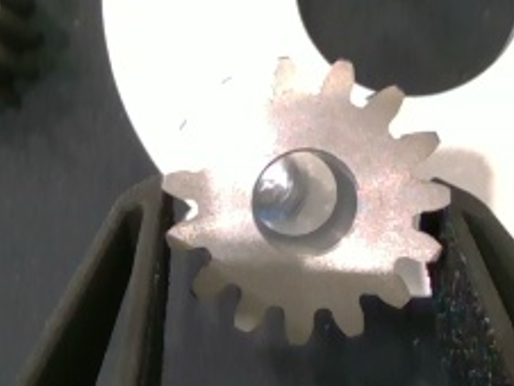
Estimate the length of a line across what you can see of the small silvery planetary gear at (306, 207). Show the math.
Physical span ≈ 3.9 cm
Opposite edges: (195, 283), (412, 135)
Span in the image = √((412 − 195)² + (283 − 135)²) = 263 px
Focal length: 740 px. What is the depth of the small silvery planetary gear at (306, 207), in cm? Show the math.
Depth = focal length × physical span / span in the image = 740 × 3.9 / 263 = 11.0 cm
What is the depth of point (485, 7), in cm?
16.9
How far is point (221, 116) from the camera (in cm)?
10.8
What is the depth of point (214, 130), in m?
0.11
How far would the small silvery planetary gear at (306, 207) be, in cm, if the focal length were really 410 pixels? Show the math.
Depth = focal length × physical span / span in the image = 410 × 3.9 / 263 = 6.1 cm
